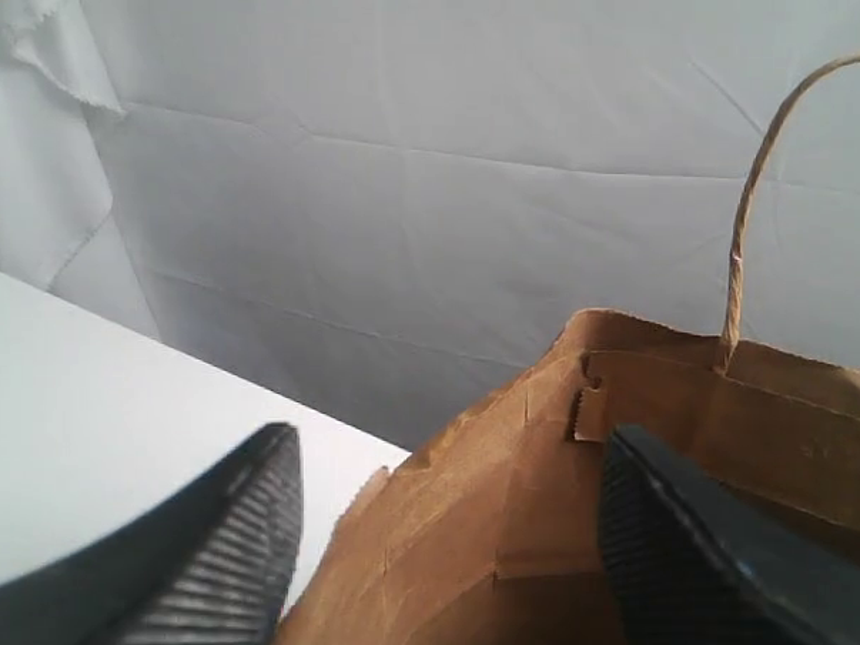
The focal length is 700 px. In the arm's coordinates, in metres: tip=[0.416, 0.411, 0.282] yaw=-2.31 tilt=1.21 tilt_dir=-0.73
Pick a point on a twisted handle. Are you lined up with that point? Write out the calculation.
Twisted handle: pixel (750, 187)
Spot straight below the gripper: below the image
Error right in the image ≈ 0.097 m
Error up in the image ≈ 0.131 m
Image right, in the arm's axes = (cos(yaw), sin(yaw)) = (cos(-2.31), sin(-2.31)) = (-0.674, -0.739)
Image up, in the arm's axes = (-sin(yaw), cos(yaw)) = (0.739, -0.674)
Move = error right × image right + error up × image up = 0.097 × (-0.674, -0.739) + 0.131 × (0.739, -0.674) = (0.031, -0.160) m
Target = tip + move = (0.416, 0.411) + (0.031, -0.160) = (0.447, 0.251) m
Length of the move = √(0.031² + (-0.160)²) = 0.163 m
Lined up (within 0.02 m)? 0.163 ≥ 0.02, so no
